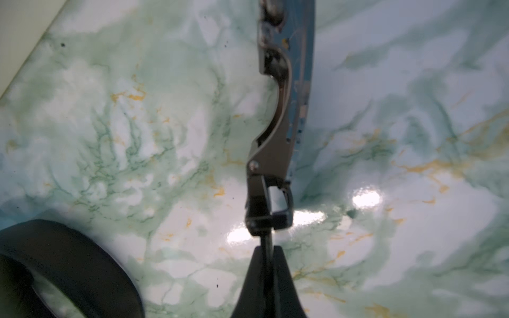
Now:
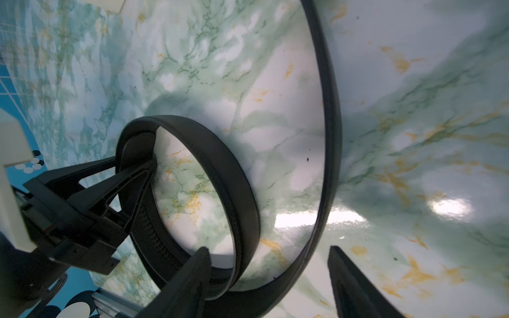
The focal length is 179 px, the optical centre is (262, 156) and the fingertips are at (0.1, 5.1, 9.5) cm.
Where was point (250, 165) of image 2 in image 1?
[169, 287]
